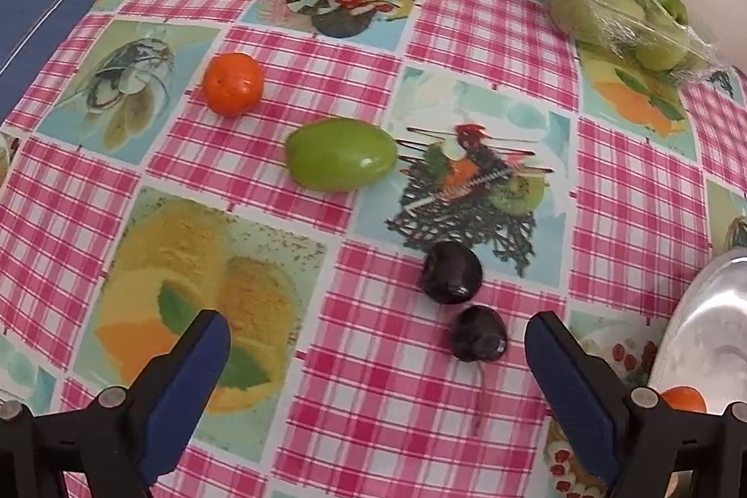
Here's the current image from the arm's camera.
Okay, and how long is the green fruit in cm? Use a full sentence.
The overall length of the green fruit works out to 5.5 centimetres.
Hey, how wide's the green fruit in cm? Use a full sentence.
To fit around the green fruit, the fingers should spread 3.7 centimetres.
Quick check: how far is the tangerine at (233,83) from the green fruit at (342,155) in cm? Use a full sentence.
The real-world distance between the tangerine and the green fruit is approximately 7.8 centimetres.
